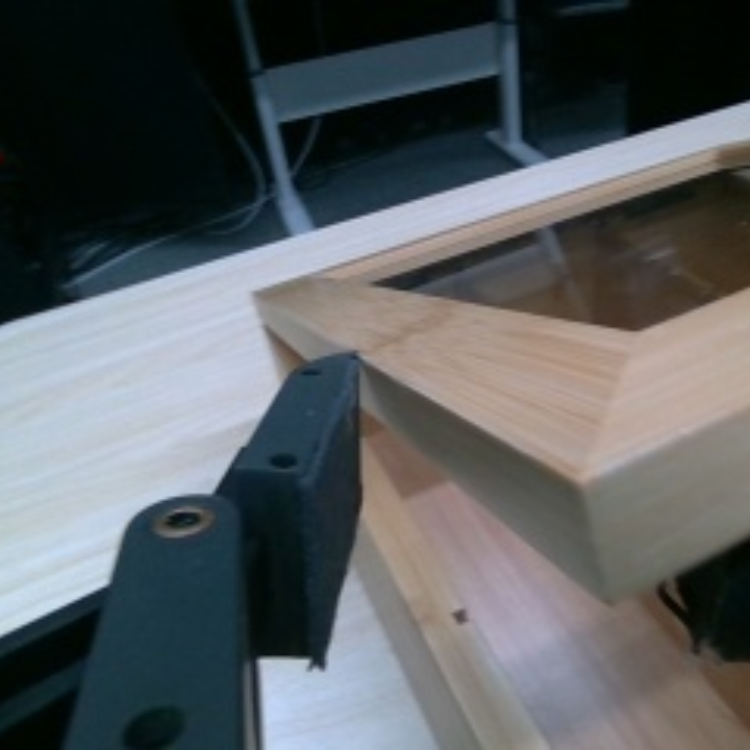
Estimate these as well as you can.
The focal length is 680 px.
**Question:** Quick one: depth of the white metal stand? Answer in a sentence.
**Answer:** It's roughly 197.0 centimeters from the lens.

